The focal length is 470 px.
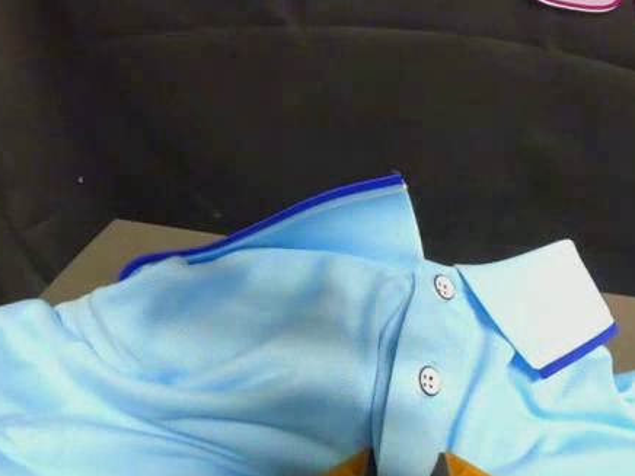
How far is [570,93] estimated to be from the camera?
0.541m

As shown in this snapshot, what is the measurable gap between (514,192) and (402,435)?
0.621 meters

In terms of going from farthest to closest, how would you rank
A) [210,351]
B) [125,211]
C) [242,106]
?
1. [125,211]
2. [242,106]
3. [210,351]

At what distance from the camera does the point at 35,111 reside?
26.98 inches

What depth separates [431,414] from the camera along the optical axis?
0.135 meters

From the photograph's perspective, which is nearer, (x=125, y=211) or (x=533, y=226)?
(x=533, y=226)

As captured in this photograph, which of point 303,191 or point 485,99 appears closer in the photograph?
point 485,99

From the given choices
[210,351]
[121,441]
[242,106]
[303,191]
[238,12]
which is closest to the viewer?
[121,441]

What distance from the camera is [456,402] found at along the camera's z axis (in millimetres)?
139

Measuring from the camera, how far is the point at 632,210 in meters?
0.622

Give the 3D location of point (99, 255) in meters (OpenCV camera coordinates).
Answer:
(-0.134, 0.010, 0.263)

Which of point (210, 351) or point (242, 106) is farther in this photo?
point (242, 106)

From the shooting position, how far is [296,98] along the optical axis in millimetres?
634

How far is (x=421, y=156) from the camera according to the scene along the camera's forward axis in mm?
659

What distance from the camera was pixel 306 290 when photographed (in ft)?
0.599

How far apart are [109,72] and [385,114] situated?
17.52 inches

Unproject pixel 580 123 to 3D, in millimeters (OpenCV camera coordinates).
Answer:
(357, -193, 563)

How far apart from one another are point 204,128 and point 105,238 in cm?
46.2

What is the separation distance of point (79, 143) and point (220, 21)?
38.0cm

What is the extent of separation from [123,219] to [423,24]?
2.196ft

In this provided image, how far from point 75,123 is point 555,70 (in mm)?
772

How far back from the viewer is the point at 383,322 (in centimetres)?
16.7

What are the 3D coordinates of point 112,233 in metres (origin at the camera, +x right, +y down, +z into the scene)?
(-0.133, -0.005, 0.282)
